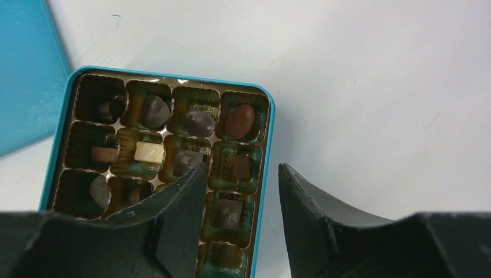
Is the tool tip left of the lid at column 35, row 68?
No
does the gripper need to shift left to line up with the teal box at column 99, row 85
Yes
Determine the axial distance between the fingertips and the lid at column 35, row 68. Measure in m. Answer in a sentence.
To be level with the lid at column 35, row 68, the gripper must still advance 0.158 metres.
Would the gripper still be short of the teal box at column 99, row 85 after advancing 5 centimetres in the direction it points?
Yes
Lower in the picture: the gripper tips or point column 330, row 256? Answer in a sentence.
Point column 330, row 256 is lower in the picture.
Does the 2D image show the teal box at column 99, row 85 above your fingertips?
Yes.
